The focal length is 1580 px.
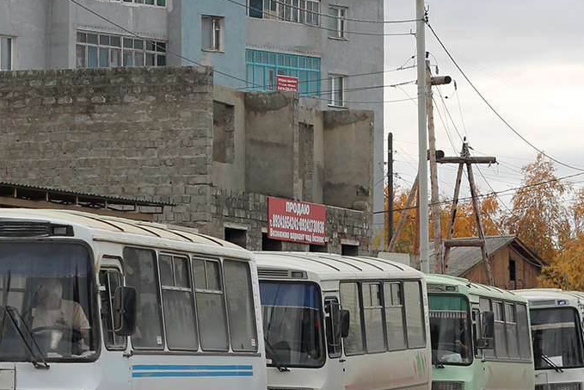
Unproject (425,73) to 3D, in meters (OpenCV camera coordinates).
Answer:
(2.93, -2.66, 34.78)

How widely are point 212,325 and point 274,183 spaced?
21.7m

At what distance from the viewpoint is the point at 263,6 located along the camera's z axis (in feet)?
251

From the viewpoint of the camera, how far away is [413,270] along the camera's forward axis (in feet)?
80.3

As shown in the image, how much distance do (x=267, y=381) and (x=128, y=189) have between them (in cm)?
1599

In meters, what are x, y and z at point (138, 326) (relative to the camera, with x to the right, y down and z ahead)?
(-1.37, 1.18, 14.08)

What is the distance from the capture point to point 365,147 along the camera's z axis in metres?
40.5

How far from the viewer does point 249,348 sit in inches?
661

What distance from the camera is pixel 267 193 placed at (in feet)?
123

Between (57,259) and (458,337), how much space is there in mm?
13816

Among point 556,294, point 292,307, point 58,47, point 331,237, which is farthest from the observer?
point 58,47

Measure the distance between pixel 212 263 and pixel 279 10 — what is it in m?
61.9

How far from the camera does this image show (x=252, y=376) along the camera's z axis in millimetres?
16735

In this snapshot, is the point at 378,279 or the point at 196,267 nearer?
the point at 196,267

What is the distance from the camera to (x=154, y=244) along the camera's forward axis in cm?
1470

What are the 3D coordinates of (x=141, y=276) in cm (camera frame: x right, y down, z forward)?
(-138, 75, 1438)

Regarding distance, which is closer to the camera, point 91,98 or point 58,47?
point 91,98

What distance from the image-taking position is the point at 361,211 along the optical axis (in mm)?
41223

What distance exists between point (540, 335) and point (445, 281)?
18.5 ft

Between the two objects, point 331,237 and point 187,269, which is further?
point 331,237

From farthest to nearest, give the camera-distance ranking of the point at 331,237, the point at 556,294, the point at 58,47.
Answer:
1. the point at 58,47
2. the point at 331,237
3. the point at 556,294

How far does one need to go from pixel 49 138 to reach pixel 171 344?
67.7 ft

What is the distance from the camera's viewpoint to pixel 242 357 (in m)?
16.5
